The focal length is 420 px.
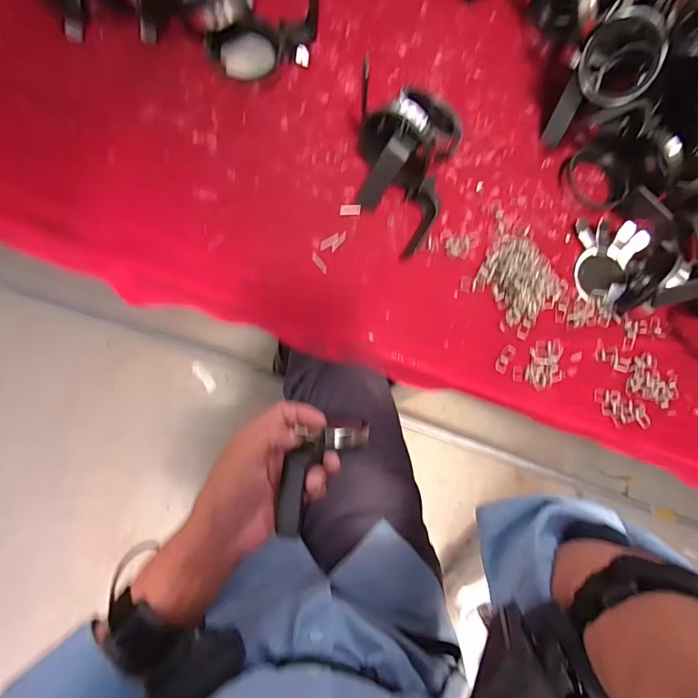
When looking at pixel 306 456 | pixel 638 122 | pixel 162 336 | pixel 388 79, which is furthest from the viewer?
pixel 162 336

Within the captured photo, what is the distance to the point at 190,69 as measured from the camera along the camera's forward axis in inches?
17.32

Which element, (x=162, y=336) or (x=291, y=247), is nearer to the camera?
(x=291, y=247)

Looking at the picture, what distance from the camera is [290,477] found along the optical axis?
0.346 meters

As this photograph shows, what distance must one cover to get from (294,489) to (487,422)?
883 mm

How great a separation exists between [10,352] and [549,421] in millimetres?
1098

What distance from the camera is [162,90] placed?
43.5 centimetres

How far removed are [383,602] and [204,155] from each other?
48.2 cm

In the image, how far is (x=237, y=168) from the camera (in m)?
0.424

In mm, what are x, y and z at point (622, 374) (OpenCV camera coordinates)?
(289, 27, 418)

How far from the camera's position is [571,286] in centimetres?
43.3

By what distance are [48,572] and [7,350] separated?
0.485m

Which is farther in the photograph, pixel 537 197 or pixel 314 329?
pixel 537 197

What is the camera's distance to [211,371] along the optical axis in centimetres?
105.5

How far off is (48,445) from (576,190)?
1118 mm

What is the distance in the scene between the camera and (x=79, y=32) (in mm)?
430

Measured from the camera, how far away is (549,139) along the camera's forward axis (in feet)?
1.516

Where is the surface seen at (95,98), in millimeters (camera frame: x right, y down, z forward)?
(-224, -223, 421)

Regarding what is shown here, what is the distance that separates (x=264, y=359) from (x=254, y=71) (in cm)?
71.6

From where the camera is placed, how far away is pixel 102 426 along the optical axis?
0.998 meters

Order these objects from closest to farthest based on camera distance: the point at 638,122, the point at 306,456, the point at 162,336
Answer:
1. the point at 306,456
2. the point at 638,122
3. the point at 162,336

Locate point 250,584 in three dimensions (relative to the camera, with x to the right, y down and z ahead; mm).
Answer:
(-96, 237, 422)

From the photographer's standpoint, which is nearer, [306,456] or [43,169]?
[306,456]
